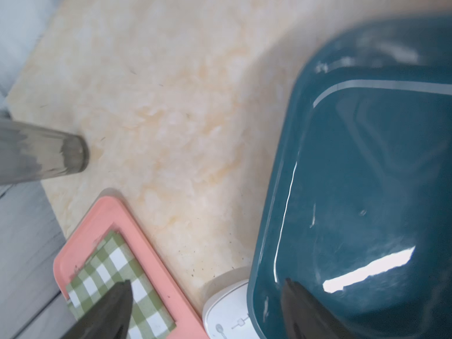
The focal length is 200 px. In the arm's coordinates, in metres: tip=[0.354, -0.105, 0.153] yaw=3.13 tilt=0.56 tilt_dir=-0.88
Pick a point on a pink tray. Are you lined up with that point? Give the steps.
Pink tray: pixel (107, 216)
Going straight down, the gripper lands at: (245, 216)
Gap right in the picture ≈ -0.208 m
Gap up in the picture ≈ -0.020 m
Picture right, in the arm's axes = (cos(yaw), sin(yaw)) = (cos(3.13), sin(3.13)) = (-1.000, 0.012)
Picture up, in the arm's axes = (-sin(yaw), cos(yaw)) = (-0.012, -1.000)
Move = gap right · picture right + gap up · picture up = -0.208 · (-1.000, 0.012) + (-0.020) · (-0.012, -1.000) = (0.208, 0.018) m
Target = tip + move = (0.354, -0.105) + (0.208, 0.018) = (0.562, -0.087) m
Length of the move = √(0.208² + 0.018²) = 0.209 m
Lined up (within 0.02 m)? 0.209 ≥ 0.02, so no
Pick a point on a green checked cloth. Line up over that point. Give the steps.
Green checked cloth: pixel (113, 265)
Going straight down, the gripper lands at: (245, 216)
Gap right in the picture ≈ -0.182 m
Gap up in the picture ≈ -0.080 m
Picture right, in the arm's axes = (cos(yaw), sin(yaw)) = (cos(3.13), sin(3.13)) = (-1.000, 0.012)
Picture up, in the arm's axes = (-sin(yaw), cos(yaw)) = (-0.012, -1.000)
Move = gap right · picture right + gap up · picture up = -0.182 · (-1.000, 0.012) + (-0.080) · (-0.012, -1.000) = (0.183, 0.078) m
Target = tip + move = (0.354, -0.105) + (0.183, 0.078) = (0.537, -0.027) m
Length of the move = √(0.183² + 0.078²) = 0.199 m
Already lined up (within 0.02 m)? 0.199 ≥ 0.02, so no
